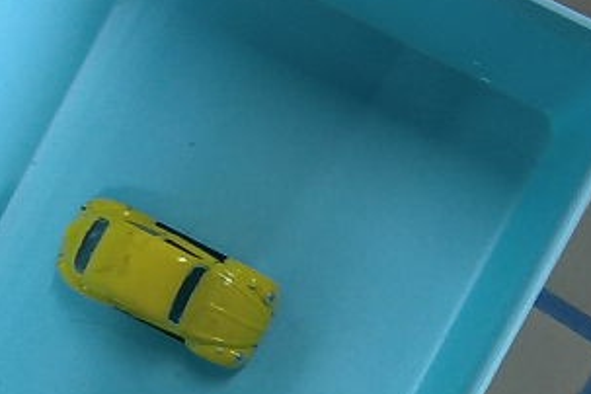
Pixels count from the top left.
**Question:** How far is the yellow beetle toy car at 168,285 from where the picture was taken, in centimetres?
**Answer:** 41 centimetres

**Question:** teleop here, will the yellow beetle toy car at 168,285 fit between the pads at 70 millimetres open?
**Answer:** yes

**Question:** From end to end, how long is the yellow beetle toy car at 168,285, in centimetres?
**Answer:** 10 centimetres

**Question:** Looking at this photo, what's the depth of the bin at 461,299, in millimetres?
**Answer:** 434 millimetres

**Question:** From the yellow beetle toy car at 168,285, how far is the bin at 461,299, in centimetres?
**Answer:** 14 centimetres

